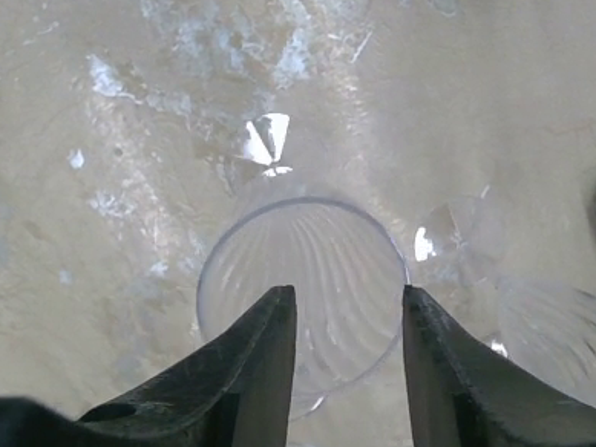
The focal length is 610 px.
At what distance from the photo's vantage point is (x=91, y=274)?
364 millimetres

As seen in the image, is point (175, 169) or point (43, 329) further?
point (43, 329)

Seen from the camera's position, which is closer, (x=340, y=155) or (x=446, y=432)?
(x=446, y=432)

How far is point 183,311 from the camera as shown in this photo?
37.2cm

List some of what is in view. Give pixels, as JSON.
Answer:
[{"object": "clear ribbed wine glass", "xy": [325, 257]}]

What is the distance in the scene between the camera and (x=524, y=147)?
1.161 feet

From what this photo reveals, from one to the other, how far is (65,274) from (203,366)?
0.29 m

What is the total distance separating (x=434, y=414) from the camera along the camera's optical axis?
3.72 inches

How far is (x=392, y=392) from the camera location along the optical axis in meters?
0.39

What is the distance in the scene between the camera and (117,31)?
32.8cm

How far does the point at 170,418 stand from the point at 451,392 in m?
0.04

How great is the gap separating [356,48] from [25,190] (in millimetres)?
201

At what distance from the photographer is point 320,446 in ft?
1.32

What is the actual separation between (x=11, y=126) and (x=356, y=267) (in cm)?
20.8

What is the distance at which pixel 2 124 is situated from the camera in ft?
1.11

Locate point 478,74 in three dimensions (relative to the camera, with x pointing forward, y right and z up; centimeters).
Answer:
(34.1, 10.5, 8.7)

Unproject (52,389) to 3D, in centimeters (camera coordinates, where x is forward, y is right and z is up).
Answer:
(38.2, -15.0, -10.2)
